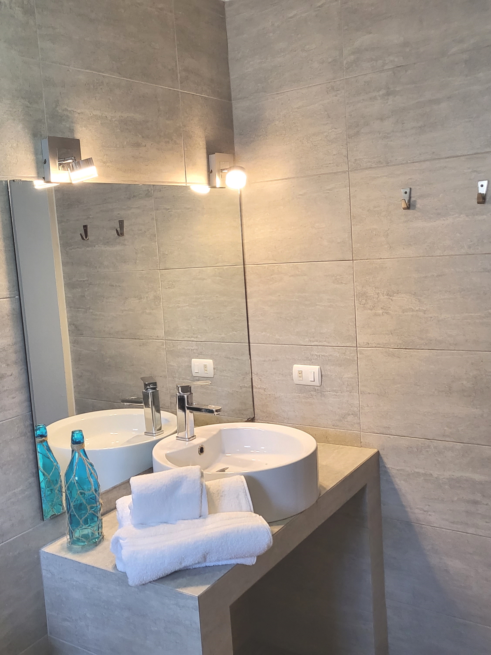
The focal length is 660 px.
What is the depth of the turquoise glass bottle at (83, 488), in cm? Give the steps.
Endpoints: (78, 429), (86, 545)
Actual size ≈ 30.6 cm
Size in the image = sqrt((86 - 78)^2 + (545 - 429)^2) = 116 px
Depth = focal length * actual size / size in the image = 660 * 30.6 / 116 = 174.1 cm
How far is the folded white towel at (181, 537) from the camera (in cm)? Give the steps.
Endpoints: (117, 519), (272, 539)
Actual size ≈ 37.8 cm
Size in the image = sqrt((272 - 117)^2 + (539 - 519)^2) = 156 px
Depth = focal length * actual size / size in the image = 660 * 37.8 / 156 = 159.9 cm
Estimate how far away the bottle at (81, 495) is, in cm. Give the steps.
Endpoints: (77, 429), (85, 545)
Actual size ≈ 30.8 cm
Size in the image = sqrt((85 - 77)^2 + (545 - 429)^2) = 116 px
Depth = focal length * actual size / size in the image = 660 * 30.8 / 116 = 175.2 cm
